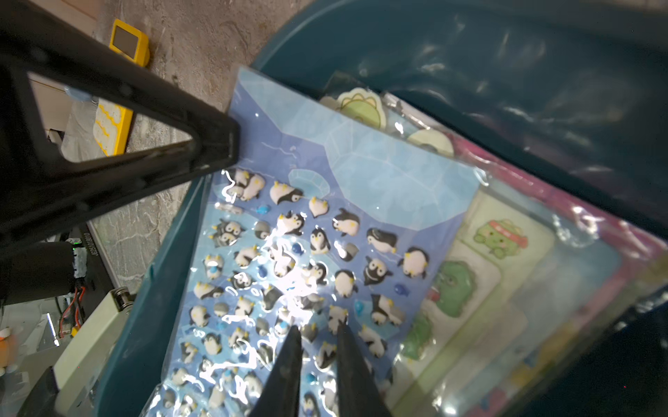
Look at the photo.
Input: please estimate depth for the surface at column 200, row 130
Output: About 78mm.
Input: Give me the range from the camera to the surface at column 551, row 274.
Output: About 70mm from the camera.
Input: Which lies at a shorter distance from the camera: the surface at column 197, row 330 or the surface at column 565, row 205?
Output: Looks like the surface at column 565, row 205.
